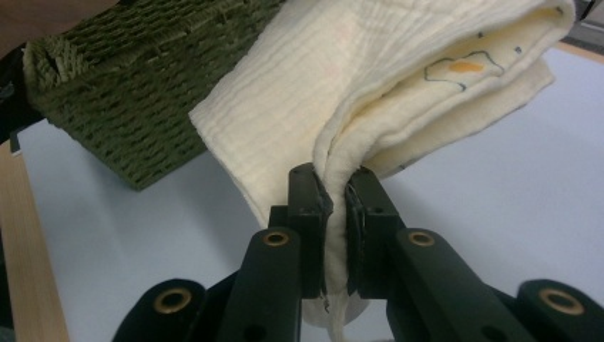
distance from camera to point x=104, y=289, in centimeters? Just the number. 24.2
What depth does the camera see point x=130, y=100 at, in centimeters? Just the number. 23.2
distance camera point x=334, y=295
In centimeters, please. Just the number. 8.9
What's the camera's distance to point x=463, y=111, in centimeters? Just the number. 10.9
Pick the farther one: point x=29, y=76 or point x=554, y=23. point x=29, y=76
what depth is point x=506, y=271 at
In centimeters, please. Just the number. 20.6
